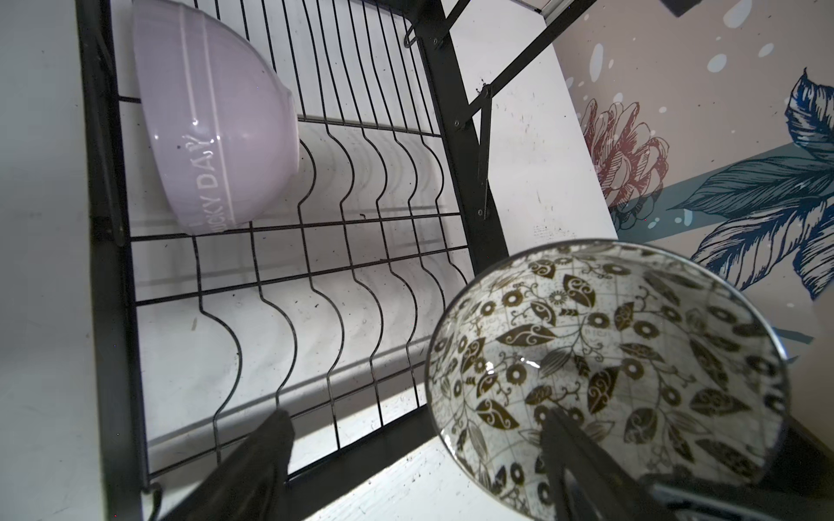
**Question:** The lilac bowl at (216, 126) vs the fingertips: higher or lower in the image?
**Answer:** Higher

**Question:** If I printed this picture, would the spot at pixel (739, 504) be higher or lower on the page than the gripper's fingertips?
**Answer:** Lower

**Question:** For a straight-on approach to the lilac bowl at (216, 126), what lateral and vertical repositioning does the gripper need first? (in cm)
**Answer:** 8.5 left, 7.7 up

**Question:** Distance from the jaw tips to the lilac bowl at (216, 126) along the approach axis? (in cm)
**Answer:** 7.7

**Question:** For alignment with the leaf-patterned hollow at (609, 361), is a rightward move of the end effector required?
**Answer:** Yes

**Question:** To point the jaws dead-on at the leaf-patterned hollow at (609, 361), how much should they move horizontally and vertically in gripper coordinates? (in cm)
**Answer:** 9.7 right, 2.1 down

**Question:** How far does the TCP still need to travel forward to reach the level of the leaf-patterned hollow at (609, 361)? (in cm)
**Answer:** 4.5

